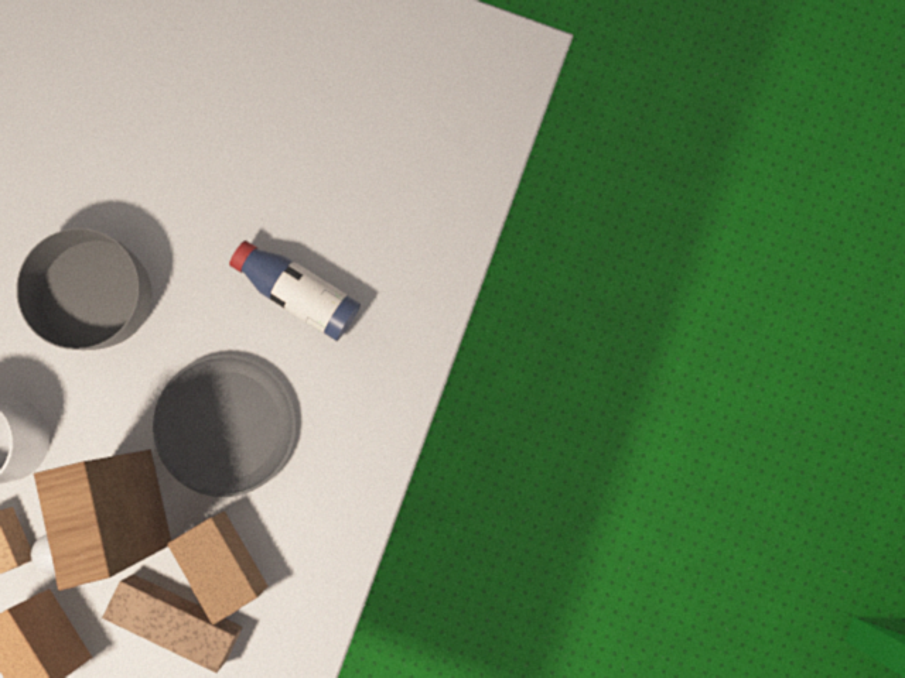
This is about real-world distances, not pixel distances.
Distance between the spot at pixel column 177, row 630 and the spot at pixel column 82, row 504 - 20.4 cm
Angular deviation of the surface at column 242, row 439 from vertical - 90°
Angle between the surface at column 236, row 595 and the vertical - 90°
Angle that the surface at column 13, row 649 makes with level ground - 0°
